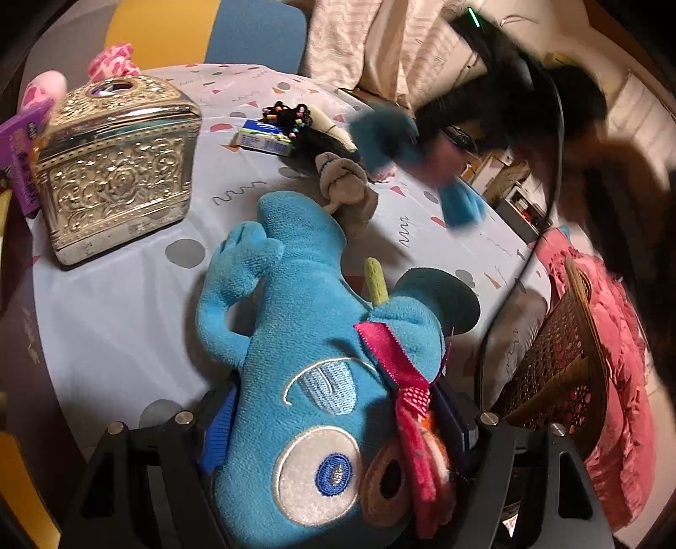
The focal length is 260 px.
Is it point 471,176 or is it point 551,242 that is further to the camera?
point 471,176

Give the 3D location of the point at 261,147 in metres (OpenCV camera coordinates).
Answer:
(-0.095, -0.189, 0.286)

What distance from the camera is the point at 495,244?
1.287ft

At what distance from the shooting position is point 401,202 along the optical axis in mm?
338

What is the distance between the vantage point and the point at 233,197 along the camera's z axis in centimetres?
21.8

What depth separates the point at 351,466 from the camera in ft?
0.231

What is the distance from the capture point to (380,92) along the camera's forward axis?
953 mm

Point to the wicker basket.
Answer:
[566,338]

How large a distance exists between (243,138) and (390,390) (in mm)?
325

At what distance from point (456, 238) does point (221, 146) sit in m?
0.340

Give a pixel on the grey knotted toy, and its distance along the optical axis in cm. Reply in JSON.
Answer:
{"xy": [342, 181], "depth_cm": 21.3}

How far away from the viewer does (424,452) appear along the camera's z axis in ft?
0.208

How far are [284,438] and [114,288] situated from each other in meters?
0.145

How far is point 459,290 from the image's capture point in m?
0.152

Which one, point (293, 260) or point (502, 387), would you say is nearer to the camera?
point (293, 260)

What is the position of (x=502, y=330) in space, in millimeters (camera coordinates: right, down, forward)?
(185, 40, 244)

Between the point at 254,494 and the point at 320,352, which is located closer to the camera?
the point at 254,494

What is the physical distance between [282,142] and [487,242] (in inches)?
14.00

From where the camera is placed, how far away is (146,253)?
0.146 metres

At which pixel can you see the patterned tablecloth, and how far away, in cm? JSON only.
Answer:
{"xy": [126, 295], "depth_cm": 12.4}

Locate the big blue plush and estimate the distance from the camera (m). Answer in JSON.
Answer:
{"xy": [295, 338], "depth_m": 0.095}
